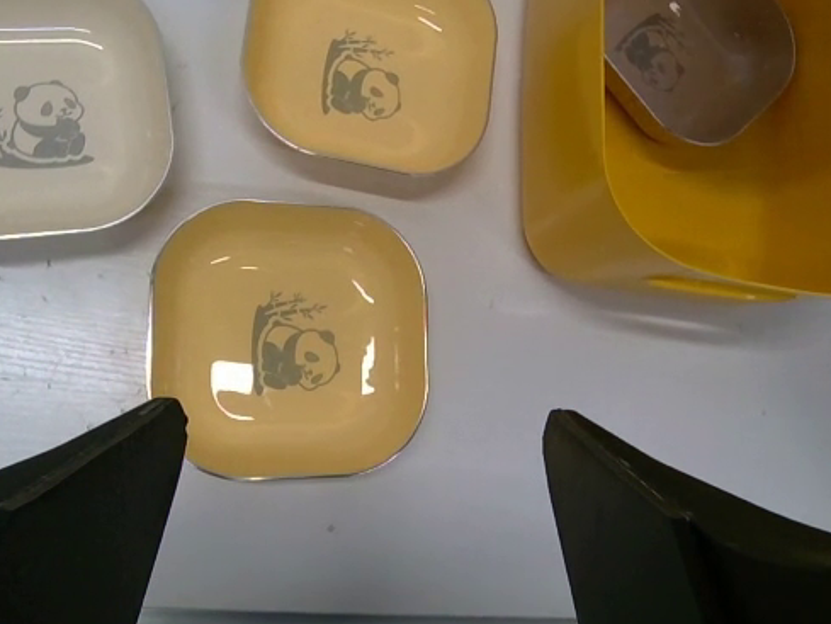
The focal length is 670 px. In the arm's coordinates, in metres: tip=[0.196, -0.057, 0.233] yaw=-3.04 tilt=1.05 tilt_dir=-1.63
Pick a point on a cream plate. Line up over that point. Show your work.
Cream plate: at (288, 318)
Spot straight below the gripper: (266, 432)
Gap right in the image: about 0.009 m
Gap up in the image: about 0.063 m
Image right, in the arm's axes = (cos(yaw), sin(yaw)) = (cos(-3.04), sin(-3.04)) = (-0.995, -0.101)
Image up, in the arm's axes = (-sin(yaw), cos(yaw)) = (0.101, -0.995)
Move = gap right * image right + gap up * image up = 0.009 * (-0.995, -0.101) + 0.063 * (0.101, -0.995) = (-0.003, -0.064) m
Target = tip + move = (0.196, -0.057) + (-0.003, -0.064) = (0.193, -0.121) m
Length of the move = sqrt((-0.003)^2 + (-0.064)^2) = 0.064 m
Lined up to begin with (within 0.02 m)? 0.064 >= 0.02, so no
